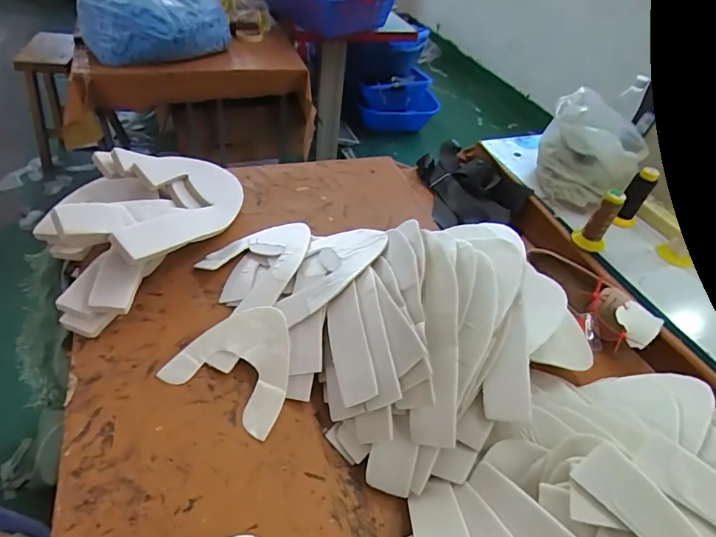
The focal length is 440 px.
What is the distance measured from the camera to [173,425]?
1.941 ft

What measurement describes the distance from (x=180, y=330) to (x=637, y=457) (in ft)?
2.012

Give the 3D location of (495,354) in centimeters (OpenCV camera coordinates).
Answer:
(18.1, 11.3, 58.4)

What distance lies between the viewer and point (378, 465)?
0.559 metres

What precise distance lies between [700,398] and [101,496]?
75.7 centimetres

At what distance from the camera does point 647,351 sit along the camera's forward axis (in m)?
0.726

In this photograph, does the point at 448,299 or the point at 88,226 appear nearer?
the point at 448,299

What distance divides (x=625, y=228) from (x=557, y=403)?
0.483 metres

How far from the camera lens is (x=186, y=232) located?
0.738 m

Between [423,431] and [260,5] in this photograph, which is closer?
[423,431]

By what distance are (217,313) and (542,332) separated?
49.8cm

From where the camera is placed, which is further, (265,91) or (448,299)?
(265,91)

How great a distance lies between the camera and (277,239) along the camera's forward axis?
0.828m

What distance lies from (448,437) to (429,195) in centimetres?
62.9

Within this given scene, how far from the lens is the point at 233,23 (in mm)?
1362

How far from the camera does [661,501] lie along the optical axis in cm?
40.4

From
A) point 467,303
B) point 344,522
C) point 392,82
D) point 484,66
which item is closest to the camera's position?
point 344,522

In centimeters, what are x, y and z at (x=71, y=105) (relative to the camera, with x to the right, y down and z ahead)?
(-77.6, -44.3, 120.4)

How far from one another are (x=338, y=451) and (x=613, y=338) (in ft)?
1.609

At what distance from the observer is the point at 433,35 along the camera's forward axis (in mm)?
2596

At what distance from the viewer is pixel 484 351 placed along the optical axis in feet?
1.918

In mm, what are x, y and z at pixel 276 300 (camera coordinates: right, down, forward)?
(-133, 52, 721)

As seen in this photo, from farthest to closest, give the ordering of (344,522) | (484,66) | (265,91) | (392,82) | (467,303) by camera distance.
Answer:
(484,66) > (392,82) > (265,91) > (467,303) > (344,522)
